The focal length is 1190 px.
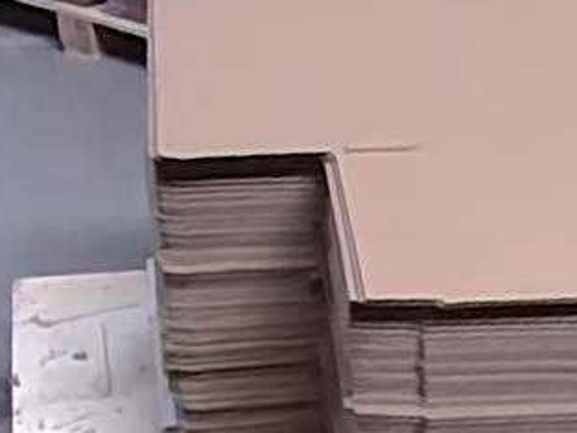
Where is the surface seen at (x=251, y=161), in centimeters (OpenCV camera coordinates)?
(-3.3, -4.8, 104.9)

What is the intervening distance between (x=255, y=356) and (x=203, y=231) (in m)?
0.152

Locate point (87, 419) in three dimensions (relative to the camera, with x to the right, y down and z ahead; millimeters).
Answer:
(-251, 253, 1457)

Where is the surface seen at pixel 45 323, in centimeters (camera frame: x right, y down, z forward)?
(-33.4, 14.6, 160.4)

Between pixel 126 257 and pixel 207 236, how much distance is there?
93.8 cm

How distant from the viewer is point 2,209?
2057 millimetres

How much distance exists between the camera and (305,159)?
3.465 feet

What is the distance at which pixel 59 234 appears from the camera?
6.666 ft

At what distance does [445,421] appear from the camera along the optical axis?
994 mm

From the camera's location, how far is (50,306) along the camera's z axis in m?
1.629

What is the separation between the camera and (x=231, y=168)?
1.053 meters

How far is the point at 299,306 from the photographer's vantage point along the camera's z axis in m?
1.149

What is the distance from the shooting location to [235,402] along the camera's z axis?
3.968ft

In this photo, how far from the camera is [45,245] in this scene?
200.8 cm
